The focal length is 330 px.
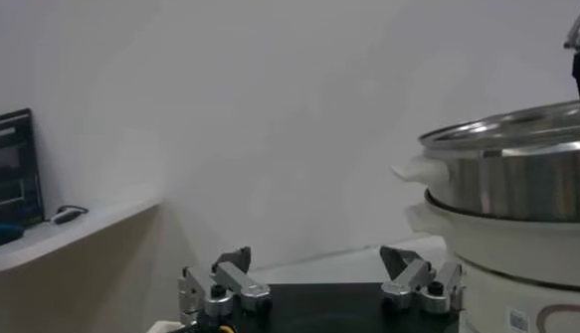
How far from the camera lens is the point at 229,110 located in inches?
26.35

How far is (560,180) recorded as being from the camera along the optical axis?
23.7cm

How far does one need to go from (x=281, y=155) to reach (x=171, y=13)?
0.356 m

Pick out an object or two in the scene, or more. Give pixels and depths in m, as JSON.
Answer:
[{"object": "steamer", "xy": [525, 190], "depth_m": 0.254}]

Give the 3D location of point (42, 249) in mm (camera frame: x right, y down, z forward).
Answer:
(-314, 105, 417)

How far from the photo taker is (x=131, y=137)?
69.3cm

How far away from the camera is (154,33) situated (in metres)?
0.668

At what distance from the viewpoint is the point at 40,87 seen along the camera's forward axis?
0.702 m

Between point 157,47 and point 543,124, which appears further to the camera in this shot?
point 157,47

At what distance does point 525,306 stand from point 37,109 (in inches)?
35.22

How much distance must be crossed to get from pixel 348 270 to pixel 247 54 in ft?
1.520

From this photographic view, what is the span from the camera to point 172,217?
0.701 metres

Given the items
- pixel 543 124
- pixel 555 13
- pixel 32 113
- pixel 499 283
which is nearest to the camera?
pixel 499 283

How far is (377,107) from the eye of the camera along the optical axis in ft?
2.109

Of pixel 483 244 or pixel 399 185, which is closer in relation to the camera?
pixel 483 244

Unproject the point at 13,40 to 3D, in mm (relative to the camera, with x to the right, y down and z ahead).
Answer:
(-574, -262, 699)

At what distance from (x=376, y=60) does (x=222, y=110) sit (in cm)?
32.1

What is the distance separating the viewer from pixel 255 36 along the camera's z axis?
651mm
